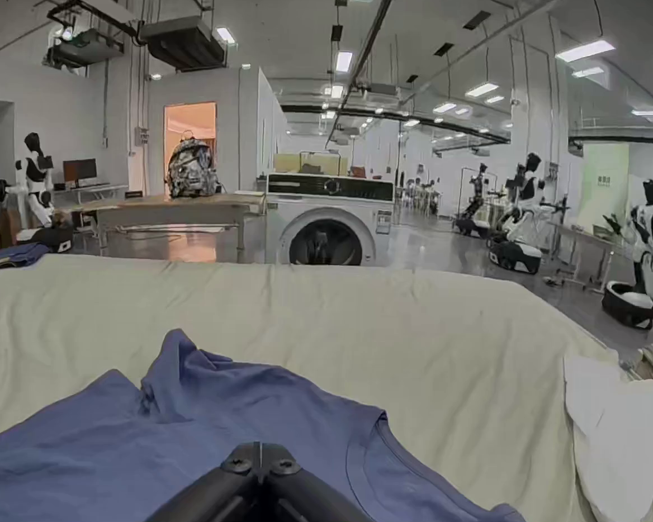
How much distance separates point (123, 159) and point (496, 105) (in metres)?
8.480

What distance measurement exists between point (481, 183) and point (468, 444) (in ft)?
22.243

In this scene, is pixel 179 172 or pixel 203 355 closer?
pixel 203 355

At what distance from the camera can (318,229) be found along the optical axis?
154.4cm

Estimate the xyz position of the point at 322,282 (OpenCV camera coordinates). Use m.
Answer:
(-0.009, 0.054, 0.811)

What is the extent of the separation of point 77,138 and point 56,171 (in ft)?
2.773

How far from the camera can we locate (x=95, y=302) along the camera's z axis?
56.0 centimetres

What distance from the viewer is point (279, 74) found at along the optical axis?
7180mm

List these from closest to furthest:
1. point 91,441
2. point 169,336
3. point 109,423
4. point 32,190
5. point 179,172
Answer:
point 91,441 → point 109,423 → point 169,336 → point 179,172 → point 32,190

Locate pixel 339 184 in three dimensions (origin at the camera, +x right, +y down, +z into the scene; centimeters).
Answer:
(6.6, -34.6, 142.3)

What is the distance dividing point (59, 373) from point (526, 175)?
188.29 inches

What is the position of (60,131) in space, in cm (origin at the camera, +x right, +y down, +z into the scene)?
(-434.8, -248.7, 388.5)

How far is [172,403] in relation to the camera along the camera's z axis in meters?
0.315

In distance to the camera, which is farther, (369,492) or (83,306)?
(83,306)

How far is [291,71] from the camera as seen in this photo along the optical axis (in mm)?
7143

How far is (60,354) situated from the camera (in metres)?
0.365

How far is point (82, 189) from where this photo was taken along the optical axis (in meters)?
4.189

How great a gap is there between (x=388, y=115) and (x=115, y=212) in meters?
6.956

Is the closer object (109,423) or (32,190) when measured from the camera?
(109,423)

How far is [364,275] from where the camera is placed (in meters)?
0.904

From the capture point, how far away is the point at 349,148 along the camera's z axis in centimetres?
730.6

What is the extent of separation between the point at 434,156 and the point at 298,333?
7.521m

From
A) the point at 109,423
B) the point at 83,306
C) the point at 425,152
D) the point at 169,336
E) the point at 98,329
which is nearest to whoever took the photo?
the point at 109,423
